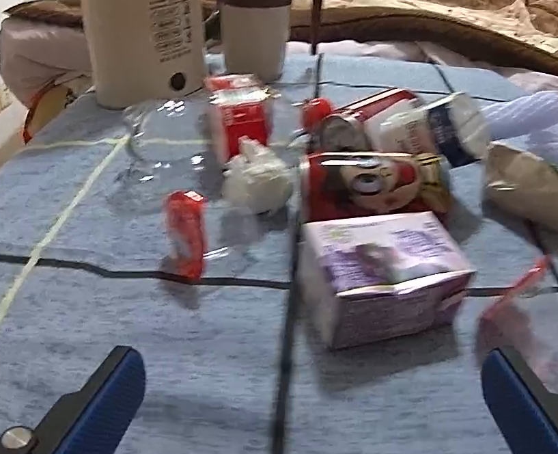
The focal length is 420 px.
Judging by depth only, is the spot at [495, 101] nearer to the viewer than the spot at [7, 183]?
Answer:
Nope.
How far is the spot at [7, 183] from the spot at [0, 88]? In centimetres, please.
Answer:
137.7 cm.
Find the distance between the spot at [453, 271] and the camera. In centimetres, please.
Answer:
17.6 cm.
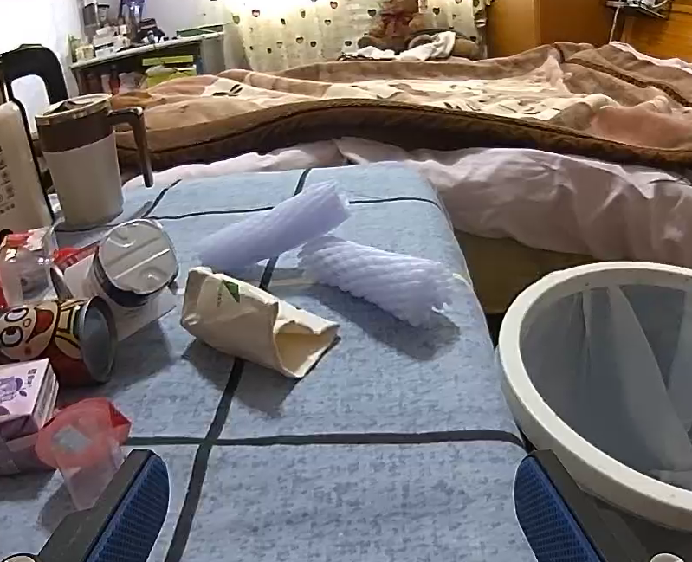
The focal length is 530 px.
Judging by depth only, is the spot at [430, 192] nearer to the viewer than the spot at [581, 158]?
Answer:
Yep.
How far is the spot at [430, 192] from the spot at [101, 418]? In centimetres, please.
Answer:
40.8 cm.
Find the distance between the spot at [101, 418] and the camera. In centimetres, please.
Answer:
20.9 cm.
